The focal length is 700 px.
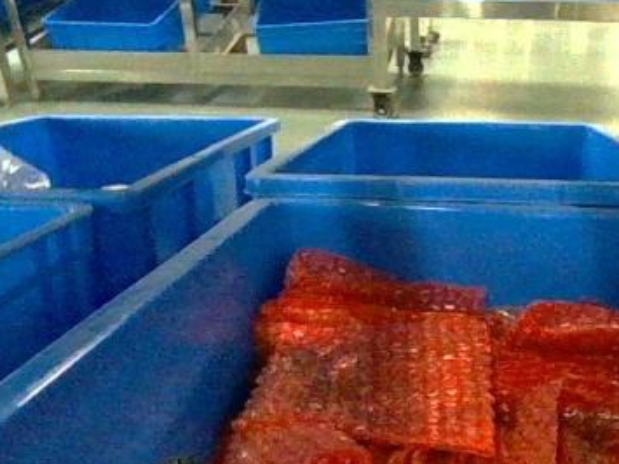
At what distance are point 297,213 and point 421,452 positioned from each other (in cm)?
23.2

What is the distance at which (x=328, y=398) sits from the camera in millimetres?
380

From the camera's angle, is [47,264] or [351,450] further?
[47,264]

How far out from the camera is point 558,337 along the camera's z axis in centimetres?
39.8

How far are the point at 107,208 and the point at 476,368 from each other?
0.311 m

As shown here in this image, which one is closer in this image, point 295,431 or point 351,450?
point 351,450

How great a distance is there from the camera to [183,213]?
0.683m

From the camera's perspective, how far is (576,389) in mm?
377

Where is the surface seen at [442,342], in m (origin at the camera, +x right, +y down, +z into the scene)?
(0.079, 0.067, 0.410)

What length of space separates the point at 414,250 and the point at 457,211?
0.140ft

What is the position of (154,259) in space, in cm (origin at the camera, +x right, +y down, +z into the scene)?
(-12.8, 2.5, 61.4)

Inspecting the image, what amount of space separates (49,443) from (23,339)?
21.6cm

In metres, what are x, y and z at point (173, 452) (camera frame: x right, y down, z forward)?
(-0.065, 0.107, 0.340)

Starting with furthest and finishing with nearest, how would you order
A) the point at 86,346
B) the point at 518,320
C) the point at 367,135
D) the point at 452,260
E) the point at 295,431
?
the point at 367,135 → the point at 452,260 → the point at 518,320 → the point at 295,431 → the point at 86,346

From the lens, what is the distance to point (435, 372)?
1.265 feet

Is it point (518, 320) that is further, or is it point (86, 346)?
point (518, 320)

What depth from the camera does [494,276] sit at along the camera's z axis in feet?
1.652

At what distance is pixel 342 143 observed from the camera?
35.46 inches

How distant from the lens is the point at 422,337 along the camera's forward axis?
41.9 cm

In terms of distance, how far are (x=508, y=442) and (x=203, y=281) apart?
18.5 cm

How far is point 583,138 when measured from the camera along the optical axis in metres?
0.916

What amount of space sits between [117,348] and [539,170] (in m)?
0.750

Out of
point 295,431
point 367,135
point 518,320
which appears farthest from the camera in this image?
point 367,135
